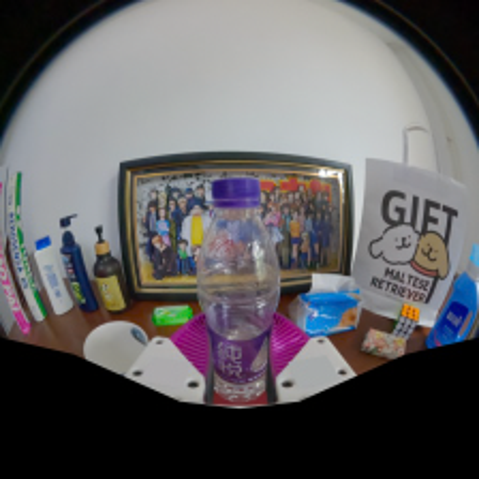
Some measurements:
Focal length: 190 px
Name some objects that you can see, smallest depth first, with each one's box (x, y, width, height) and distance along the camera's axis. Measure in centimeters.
white cup: [83, 321, 65, 53], 17.2 cm
blue tissue pack: [295, 289, 64, 47], 30.0 cm
brown pump bottle: [94, 227, 36, 85], 32.5 cm
green packet: [152, 306, 40, 19], 34.4 cm
framed group photo: [118, 152, 235, 147], 39.9 cm

